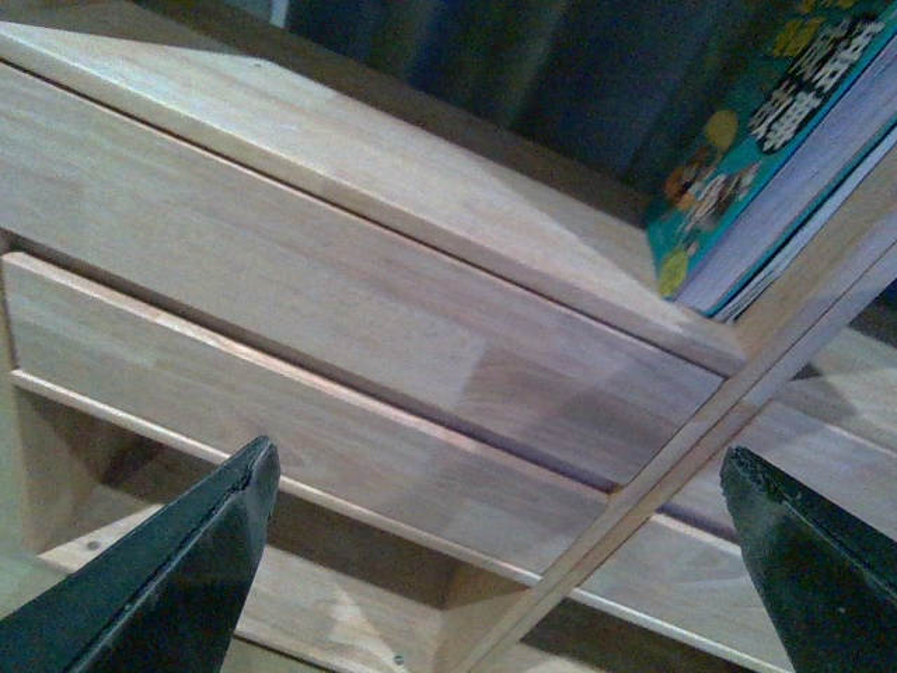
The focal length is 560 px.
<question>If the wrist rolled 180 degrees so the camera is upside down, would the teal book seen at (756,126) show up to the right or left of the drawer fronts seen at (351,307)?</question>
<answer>Left.</answer>
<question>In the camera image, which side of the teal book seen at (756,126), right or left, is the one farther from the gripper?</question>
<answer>Right.</answer>
